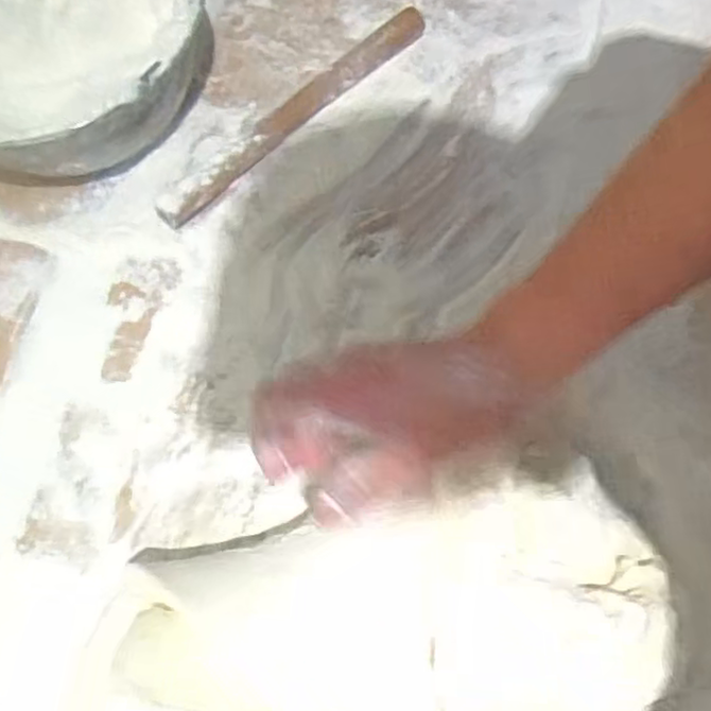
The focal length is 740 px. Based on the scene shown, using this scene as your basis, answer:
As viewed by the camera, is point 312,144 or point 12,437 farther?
point 312,144

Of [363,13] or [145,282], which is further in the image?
[363,13]

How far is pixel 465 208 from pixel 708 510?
0.791ft

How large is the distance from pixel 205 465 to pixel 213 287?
11.6cm

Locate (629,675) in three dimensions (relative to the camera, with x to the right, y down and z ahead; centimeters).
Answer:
(12.7, 14.8, 35.4)

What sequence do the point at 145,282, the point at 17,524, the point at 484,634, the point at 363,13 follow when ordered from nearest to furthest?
the point at 484,634
the point at 17,524
the point at 145,282
the point at 363,13

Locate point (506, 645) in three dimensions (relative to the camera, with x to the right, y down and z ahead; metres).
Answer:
(0.068, 0.131, 0.342)

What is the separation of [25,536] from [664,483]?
1.242ft

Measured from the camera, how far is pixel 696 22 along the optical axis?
1.878 ft

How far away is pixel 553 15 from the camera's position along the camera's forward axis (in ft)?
1.882

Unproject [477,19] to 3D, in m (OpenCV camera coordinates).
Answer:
(0.094, -0.261, 0.563)

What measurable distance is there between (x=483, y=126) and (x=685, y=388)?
22.9 cm

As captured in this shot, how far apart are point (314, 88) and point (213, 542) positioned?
0.313 m

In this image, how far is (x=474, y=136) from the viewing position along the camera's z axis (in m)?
0.531

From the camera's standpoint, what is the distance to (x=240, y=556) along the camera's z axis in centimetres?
37.6

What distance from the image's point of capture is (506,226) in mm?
504

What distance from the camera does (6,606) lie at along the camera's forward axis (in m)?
0.421

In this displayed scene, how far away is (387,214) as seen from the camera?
50.1cm

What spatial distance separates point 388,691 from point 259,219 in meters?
0.298

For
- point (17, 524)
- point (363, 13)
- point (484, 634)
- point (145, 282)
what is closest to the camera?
point (484, 634)

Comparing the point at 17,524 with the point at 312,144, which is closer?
the point at 17,524

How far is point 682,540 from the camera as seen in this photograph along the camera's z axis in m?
0.434

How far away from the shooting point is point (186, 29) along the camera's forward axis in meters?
0.432
